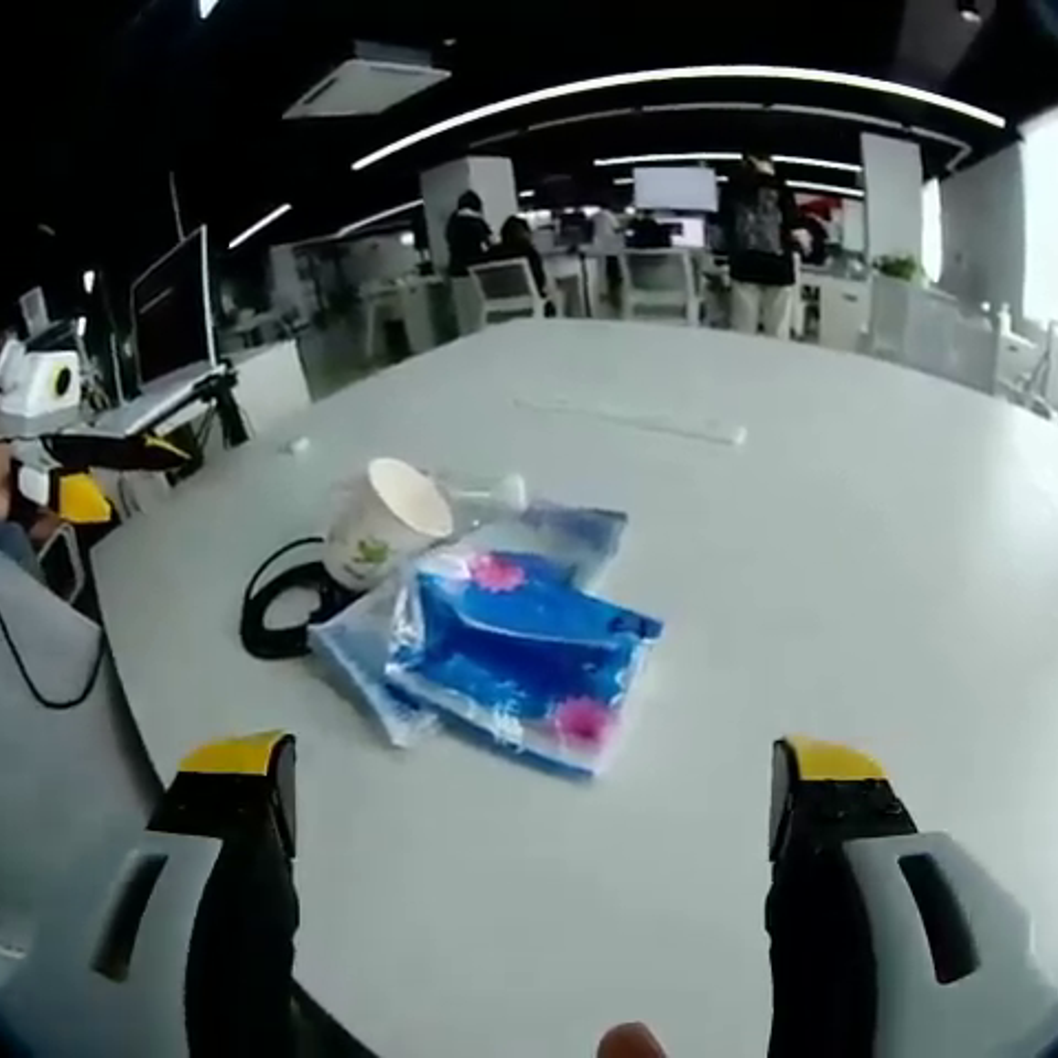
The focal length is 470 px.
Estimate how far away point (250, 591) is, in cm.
34.3
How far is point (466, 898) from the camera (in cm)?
16.0
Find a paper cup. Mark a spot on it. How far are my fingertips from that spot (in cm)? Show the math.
Where the fingertips would meet: pixel (562, 728), depth ~ 12.8 cm
Paper cup: pixel (393, 516), depth ~ 28.4 cm
Forward = object depth - fingertip depth = 28.4 - 12.8 = 15.6 cm
Right of the fingertips ~ -9.3 cm
Down from the fingertips ~ -6.9 cm
Total distance = sqrt(forward**2 + right**2 + down**2) = sqrt(15.6**2 + (-9.3)**2 + (-6.9)**2) = 19.4 cm
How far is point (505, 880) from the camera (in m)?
0.166
